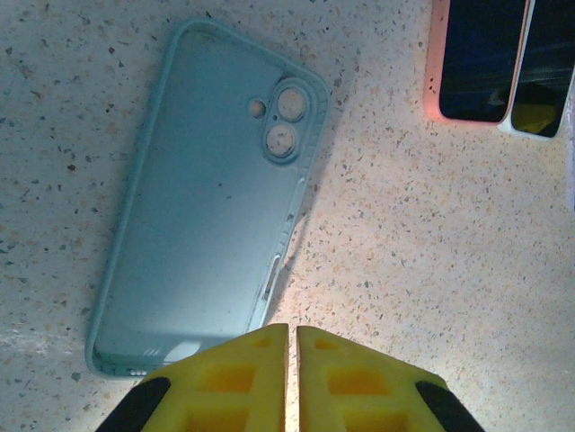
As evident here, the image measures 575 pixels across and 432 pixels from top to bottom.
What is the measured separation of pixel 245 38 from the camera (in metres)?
0.14

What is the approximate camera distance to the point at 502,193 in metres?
0.27

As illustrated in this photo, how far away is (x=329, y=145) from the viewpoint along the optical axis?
0.18 meters

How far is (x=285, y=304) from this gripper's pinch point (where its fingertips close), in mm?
96

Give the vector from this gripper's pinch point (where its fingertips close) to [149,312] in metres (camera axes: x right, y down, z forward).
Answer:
(-0.062, 0.009, 0.060)

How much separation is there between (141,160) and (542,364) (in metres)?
0.44

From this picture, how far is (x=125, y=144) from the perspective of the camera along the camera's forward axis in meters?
0.14

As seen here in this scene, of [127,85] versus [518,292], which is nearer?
[127,85]

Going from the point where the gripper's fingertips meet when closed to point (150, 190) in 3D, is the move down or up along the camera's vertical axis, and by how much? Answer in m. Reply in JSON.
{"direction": "up", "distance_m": 0.045}

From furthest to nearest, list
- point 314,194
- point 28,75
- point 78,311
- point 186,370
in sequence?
1. point 314,194
2. point 78,311
3. point 28,75
4. point 186,370

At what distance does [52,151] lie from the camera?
125 millimetres

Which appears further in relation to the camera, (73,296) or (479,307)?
(479,307)

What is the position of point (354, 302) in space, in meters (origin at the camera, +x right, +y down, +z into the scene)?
(0.041, 0.053, 0.213)

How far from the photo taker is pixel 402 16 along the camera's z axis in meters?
0.19

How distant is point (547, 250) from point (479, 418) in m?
0.17

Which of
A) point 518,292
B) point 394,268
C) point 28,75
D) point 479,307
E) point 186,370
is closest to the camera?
point 186,370

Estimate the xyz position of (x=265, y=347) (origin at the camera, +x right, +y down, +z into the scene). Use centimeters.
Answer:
(-0.5, 2.9, 7.6)

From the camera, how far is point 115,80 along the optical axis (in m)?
0.13

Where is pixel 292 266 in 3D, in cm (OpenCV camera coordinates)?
(0.3, 2.7, 18.6)

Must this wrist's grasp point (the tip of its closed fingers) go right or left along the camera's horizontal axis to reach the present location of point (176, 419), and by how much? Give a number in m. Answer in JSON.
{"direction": "left", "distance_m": 0.018}

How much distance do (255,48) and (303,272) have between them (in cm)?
11.3

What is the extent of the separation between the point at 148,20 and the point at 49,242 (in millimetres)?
92

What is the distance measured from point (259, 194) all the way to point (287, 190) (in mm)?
14

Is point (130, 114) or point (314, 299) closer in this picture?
point (130, 114)

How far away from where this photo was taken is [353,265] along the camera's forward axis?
207 mm

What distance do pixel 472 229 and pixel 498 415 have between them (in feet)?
0.70

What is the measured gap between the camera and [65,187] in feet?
0.42
